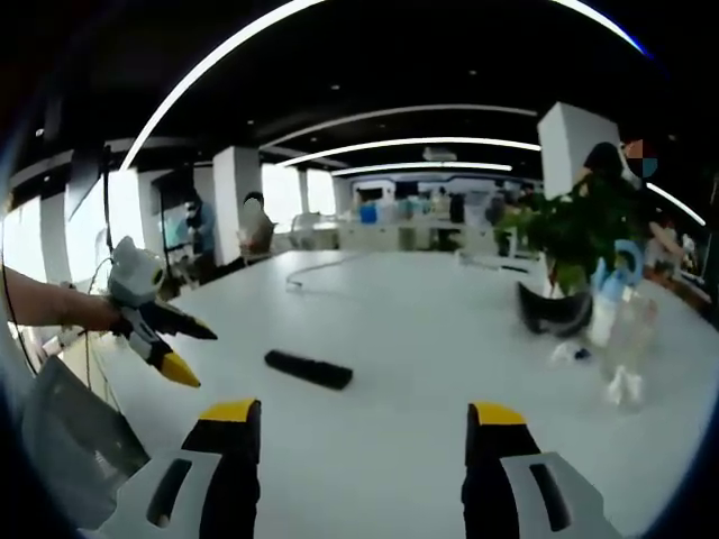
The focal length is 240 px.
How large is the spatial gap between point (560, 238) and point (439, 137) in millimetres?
4458

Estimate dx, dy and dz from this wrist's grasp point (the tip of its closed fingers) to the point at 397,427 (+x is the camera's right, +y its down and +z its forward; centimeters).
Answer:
(2.9, 9.9, 10.7)

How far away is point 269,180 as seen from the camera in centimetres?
400.8

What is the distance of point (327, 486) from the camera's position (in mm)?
167

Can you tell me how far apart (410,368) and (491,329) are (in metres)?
0.198

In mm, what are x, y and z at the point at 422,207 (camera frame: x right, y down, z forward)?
(1007, -1362, 3638)

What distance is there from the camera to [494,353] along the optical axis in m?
0.339

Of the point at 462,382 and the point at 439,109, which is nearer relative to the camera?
the point at 462,382

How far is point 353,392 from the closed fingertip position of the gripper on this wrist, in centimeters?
18.8

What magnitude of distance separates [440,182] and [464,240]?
270.0 centimetres

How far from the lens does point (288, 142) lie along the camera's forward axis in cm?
354.7

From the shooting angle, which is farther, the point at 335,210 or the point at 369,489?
the point at 335,210

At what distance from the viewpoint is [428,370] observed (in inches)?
12.90

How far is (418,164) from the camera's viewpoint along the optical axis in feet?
14.831

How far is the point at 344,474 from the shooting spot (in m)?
0.180

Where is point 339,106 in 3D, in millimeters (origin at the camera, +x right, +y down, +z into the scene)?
(-287, -2473, 2481)

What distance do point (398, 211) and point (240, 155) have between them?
2.664 metres

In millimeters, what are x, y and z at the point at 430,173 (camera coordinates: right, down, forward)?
(1488, -2509, 4515)

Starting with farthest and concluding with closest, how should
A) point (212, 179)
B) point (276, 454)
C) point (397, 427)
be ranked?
point (212, 179) > point (397, 427) > point (276, 454)

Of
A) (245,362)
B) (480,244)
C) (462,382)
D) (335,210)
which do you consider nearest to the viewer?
(462,382)

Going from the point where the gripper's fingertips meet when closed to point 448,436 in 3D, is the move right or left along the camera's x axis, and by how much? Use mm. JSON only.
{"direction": "right", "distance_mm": 84}

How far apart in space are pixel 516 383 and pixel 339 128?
13.786 feet

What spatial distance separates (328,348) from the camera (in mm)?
402

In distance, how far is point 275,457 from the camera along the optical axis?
0.643ft

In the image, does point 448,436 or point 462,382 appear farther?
point 462,382

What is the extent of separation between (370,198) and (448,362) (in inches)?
184.75

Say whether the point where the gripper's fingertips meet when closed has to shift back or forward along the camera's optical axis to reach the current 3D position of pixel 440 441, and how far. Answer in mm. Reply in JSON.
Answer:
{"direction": "forward", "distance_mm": 79}
